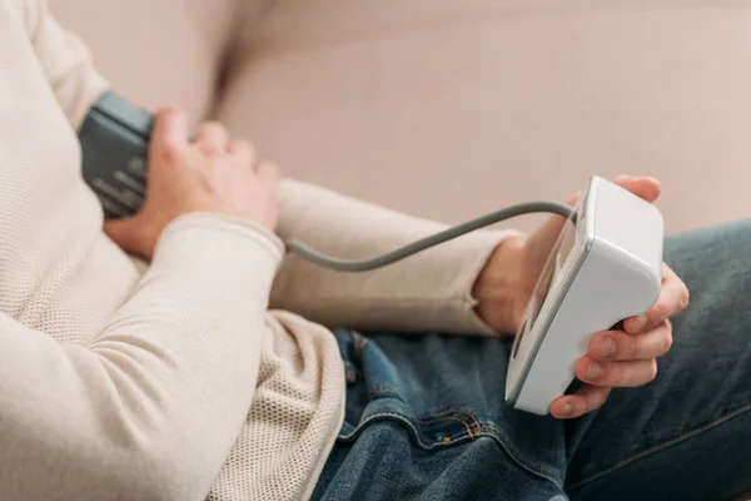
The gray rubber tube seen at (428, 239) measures 0.9 centimetres across.
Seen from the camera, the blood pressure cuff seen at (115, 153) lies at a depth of 110.5 centimetres.
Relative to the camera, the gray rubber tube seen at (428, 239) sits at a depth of 102.5 centimetres.
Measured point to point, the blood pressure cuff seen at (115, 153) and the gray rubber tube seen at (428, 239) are 30.6 centimetres apart.
